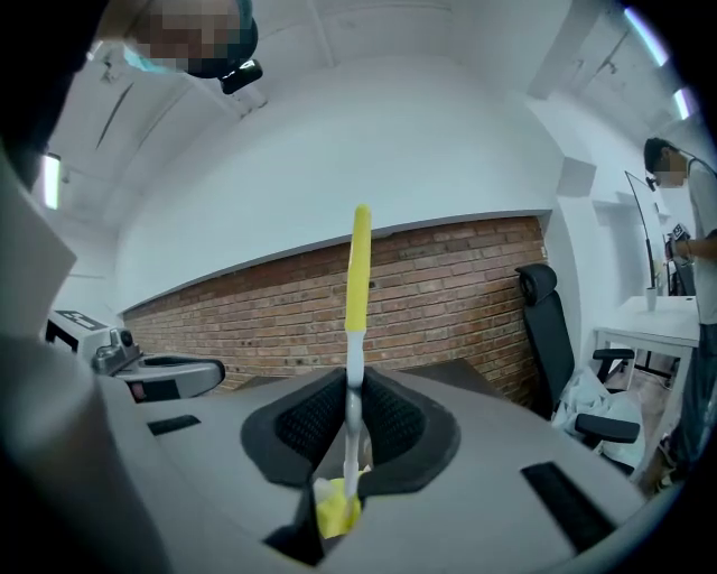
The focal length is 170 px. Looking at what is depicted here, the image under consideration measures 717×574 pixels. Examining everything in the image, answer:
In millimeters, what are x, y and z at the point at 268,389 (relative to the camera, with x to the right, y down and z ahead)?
(-44, 52, 69)

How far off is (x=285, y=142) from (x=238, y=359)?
138.5 centimetres

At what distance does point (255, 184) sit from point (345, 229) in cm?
62.5

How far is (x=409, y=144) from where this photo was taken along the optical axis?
2.252ft

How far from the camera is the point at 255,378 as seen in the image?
2.802 feet

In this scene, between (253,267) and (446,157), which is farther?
(253,267)

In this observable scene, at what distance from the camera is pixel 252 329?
3.002 feet

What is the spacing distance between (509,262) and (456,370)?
631 mm

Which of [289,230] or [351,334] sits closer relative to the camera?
[351,334]

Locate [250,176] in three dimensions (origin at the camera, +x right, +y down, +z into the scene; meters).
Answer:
(-0.641, -0.637, 0.805)

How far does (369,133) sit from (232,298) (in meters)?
1.264

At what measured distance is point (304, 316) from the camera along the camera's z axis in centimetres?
87.1

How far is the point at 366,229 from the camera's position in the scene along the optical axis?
0.116m

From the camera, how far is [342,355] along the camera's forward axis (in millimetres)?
830

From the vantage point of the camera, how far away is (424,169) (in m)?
0.674

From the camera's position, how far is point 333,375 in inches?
3.83

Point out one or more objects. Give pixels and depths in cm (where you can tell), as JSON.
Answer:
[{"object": "person", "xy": [705, 211]}, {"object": "brush handle", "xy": [359, 270], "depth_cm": 11.3}]

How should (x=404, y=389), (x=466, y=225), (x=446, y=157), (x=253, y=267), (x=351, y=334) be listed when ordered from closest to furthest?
(x=404, y=389) → (x=351, y=334) → (x=446, y=157) → (x=466, y=225) → (x=253, y=267)
